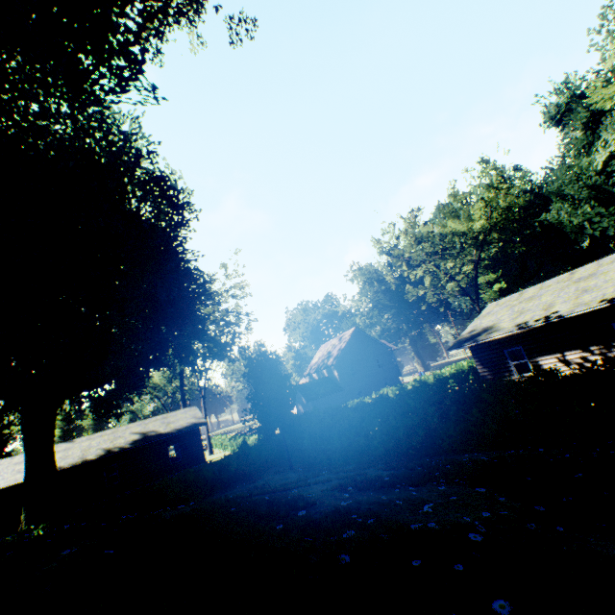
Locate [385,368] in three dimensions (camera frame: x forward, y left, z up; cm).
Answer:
(4609, -1174, -915)

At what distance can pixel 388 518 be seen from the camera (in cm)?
273

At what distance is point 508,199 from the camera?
1286 inches

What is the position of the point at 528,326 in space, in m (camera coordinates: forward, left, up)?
(15.19, -10.94, -0.93)

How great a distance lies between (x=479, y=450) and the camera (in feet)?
27.7

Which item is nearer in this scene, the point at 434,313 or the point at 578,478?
the point at 578,478

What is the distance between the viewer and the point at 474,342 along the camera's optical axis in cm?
1781

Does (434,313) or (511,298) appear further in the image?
(434,313)

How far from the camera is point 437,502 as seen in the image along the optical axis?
128 inches

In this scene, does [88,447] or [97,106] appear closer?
[97,106]

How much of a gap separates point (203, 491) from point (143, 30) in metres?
25.2

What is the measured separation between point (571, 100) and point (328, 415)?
65.7m

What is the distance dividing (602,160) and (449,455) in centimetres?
5018

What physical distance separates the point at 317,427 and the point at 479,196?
195 ft

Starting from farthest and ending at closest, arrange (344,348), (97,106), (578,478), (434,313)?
(434,313)
(344,348)
(97,106)
(578,478)

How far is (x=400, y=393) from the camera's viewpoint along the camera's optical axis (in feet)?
100

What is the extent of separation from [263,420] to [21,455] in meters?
24.7

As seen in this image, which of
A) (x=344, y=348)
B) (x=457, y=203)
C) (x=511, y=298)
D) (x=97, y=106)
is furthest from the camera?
(x=457, y=203)

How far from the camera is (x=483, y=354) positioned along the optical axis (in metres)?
18.8

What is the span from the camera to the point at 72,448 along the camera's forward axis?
27.9m

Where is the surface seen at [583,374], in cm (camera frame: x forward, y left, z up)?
(807, -725, -175)

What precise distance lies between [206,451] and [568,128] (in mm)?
77356

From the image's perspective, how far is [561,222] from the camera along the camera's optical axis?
52.7 m
